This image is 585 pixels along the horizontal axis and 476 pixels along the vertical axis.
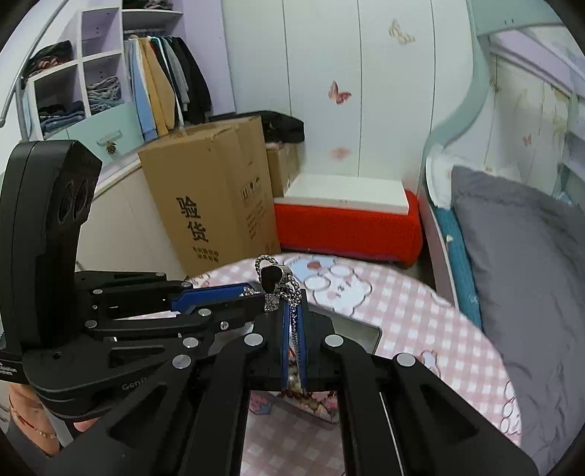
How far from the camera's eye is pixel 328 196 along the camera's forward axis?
1.128m

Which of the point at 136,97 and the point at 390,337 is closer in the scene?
the point at 390,337

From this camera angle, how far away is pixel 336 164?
1.293m

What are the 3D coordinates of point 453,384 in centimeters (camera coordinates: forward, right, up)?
(16.8, 17.7, -16.0)

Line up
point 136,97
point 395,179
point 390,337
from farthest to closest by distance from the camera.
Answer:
point 395,179, point 136,97, point 390,337

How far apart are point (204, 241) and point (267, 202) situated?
32.9cm

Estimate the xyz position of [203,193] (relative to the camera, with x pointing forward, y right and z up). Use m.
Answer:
(0.772, -0.315, 0.158)

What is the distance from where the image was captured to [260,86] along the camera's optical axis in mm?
1100

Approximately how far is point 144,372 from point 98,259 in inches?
36.59

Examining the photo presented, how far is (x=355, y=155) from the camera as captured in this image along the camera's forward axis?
122.5 centimetres

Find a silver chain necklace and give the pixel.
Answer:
(292, 293)

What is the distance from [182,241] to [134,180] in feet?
1.216

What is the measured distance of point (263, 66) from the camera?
1014mm

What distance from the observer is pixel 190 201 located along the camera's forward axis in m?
0.821

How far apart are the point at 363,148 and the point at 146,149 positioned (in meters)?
1.083

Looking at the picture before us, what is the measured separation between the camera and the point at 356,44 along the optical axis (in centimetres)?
82.2

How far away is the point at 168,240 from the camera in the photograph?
103.2 cm
